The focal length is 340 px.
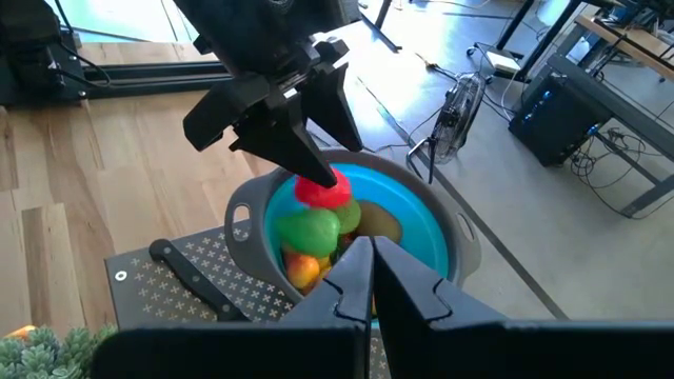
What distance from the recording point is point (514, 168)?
246.8cm

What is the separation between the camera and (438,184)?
2104 millimetres

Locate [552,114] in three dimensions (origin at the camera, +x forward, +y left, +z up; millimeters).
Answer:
(2544, -1566, 561)

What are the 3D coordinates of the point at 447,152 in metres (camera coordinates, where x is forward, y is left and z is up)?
(1.983, -0.598, 0.213)

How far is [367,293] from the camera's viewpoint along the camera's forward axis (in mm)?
67

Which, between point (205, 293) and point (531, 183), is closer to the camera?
point (205, 293)

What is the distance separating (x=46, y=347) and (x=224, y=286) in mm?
138

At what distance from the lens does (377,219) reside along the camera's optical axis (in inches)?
14.20

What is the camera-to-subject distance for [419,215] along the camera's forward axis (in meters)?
0.376

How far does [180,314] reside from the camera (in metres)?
0.293

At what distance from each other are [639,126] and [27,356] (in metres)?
3.139

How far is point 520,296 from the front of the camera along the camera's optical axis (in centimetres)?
171.3

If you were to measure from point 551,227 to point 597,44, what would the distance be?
64.99 inches

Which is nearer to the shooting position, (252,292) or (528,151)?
(252,292)

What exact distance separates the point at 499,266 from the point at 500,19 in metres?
4.325

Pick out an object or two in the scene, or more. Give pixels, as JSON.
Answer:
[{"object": "red fruit", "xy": [320, 193]}]

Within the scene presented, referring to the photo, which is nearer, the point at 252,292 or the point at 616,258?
the point at 252,292

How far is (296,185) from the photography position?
1.100 ft
